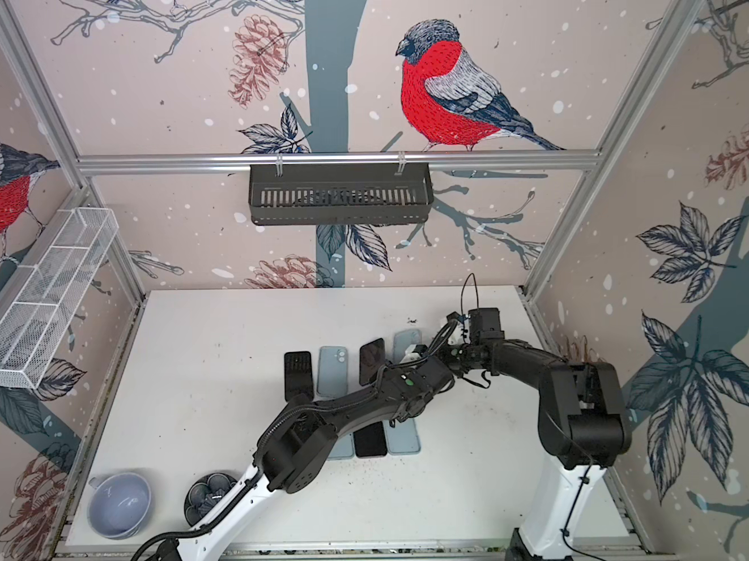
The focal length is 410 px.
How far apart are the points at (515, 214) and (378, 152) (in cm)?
42.3
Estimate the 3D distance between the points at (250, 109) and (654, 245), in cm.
87.5
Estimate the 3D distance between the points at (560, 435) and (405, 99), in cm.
74.2
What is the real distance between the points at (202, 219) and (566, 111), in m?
0.899
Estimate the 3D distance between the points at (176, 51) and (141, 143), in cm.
21.6
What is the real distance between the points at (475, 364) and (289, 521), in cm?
48.9
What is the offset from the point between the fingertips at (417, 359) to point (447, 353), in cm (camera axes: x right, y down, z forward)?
4.2, -2.0, -9.9
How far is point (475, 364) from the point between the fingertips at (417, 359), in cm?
20.9
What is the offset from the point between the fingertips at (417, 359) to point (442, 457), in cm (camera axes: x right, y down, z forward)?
2.5, 20.9, -11.5
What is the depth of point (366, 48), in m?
0.825
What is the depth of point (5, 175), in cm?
78.3
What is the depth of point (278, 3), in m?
0.768
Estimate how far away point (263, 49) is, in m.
0.827
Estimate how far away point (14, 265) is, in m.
0.792
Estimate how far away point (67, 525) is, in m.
0.838
